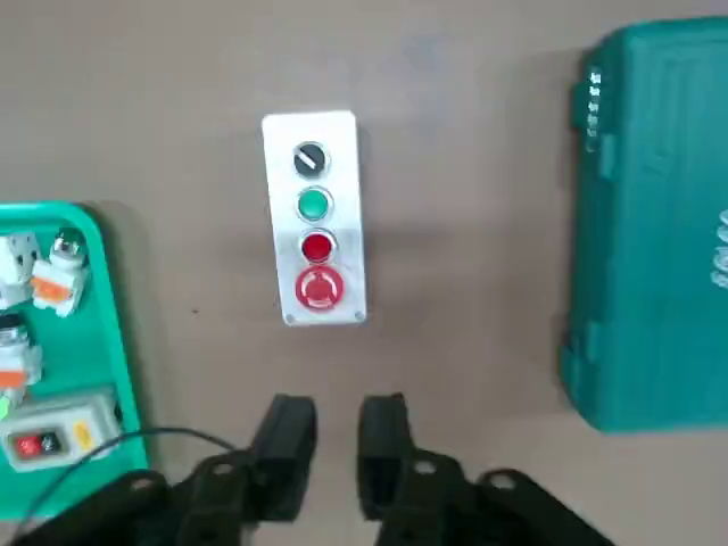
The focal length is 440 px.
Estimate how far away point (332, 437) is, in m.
0.482
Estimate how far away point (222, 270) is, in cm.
43.1
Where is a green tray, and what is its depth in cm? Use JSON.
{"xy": [82, 344], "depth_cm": 44.7}
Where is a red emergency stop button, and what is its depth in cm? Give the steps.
Pixel: (320, 284)
Edges: (296, 288), (344, 288)
Apparent size = 344 - 296 = 48 px
Physical size ~ 3.7 cm
Depth = focal length * physical size / apparent size = 440 * 3.7 / 48 = 33.9 cm
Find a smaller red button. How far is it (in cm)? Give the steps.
Pixel: (316, 247)
Edges: (317, 232), (317, 263)
Apparent size = 263 - 232 = 31 px
Physical size ~ 2.4 cm
Depth = focal length * physical size / apparent size = 440 * 2.4 / 31 = 34.1 cm
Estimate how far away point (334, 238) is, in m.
0.349
